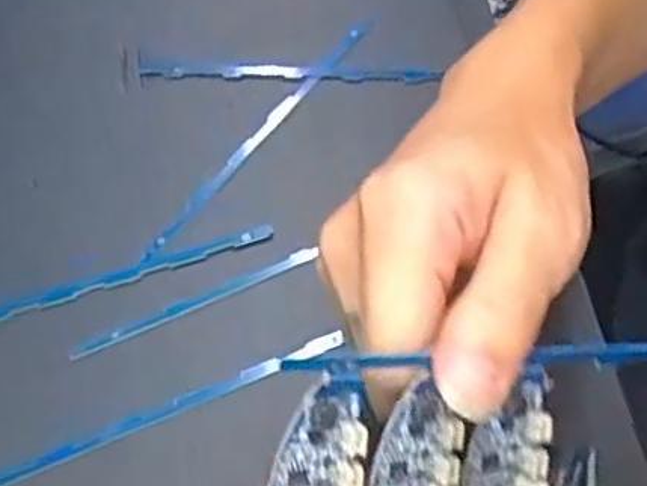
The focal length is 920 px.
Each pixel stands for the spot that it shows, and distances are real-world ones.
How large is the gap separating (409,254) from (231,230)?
0.151m

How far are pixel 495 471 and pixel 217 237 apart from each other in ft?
0.553

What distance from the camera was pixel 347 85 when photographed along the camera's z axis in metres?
0.397

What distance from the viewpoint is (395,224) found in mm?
231

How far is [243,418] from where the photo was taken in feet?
1.209

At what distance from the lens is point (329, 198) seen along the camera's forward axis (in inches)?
14.78

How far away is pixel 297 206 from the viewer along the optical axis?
1.223 feet

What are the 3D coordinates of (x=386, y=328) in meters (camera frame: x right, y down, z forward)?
(0.016, 0.021, 0.232)

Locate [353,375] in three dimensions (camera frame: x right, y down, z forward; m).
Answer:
(0.007, 0.030, 0.215)

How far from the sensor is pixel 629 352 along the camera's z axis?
0.248 meters

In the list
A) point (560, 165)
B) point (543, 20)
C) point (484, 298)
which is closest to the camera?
point (484, 298)

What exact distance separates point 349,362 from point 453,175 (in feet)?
0.186

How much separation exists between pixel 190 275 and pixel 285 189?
5.2cm

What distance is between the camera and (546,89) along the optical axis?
0.921 feet

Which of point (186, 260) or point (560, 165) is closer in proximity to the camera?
point (560, 165)

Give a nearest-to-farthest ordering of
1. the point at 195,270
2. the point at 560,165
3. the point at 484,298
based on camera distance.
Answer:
the point at 484,298 → the point at 560,165 → the point at 195,270

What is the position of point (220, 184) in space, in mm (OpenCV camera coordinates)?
(-42, -24, 378)

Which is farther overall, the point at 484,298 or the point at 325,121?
the point at 325,121

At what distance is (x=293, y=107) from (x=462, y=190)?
171 millimetres

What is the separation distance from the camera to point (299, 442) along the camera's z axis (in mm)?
212

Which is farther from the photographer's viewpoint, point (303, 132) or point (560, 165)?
point (303, 132)

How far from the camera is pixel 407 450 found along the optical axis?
0.738 feet

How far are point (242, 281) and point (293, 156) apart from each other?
58mm
